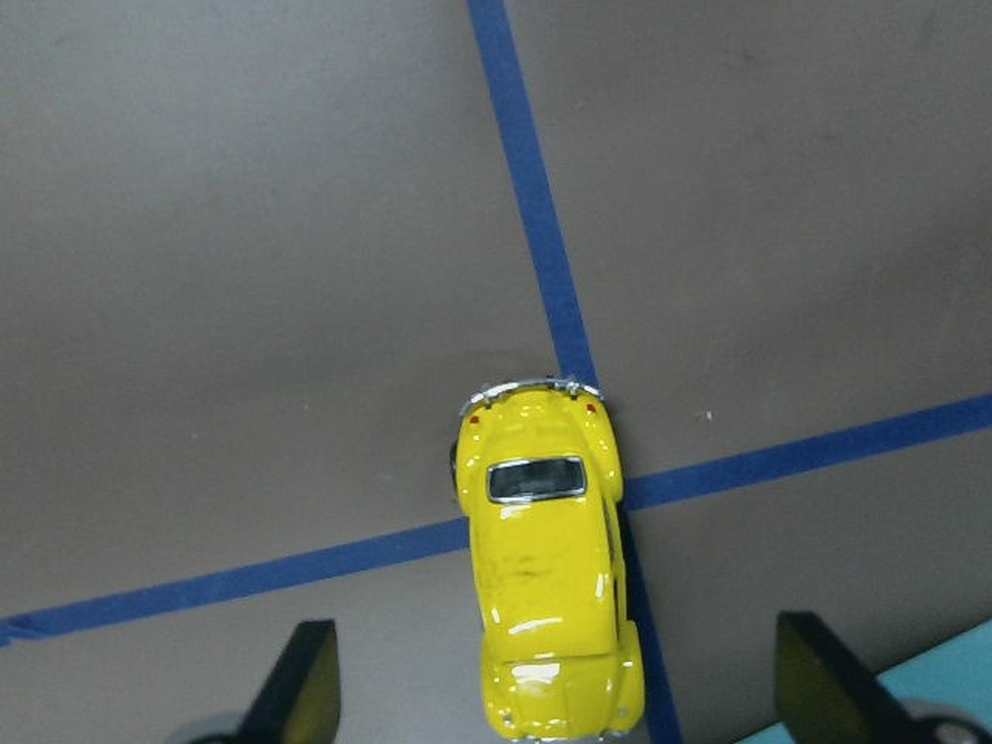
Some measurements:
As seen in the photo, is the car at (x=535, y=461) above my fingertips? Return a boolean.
True.

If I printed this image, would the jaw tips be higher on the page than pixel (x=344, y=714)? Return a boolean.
True.

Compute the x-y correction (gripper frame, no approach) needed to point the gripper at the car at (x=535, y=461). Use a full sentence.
The sideways and vertical offset from the gripper's axis to the car at (x=535, y=461) is 0.002 meters left and 0.030 meters up.

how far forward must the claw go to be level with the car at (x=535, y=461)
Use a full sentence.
The gripper's remaining advance to be level with the car at (x=535, y=461) is 0.039 meters.

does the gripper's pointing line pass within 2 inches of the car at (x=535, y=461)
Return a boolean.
true

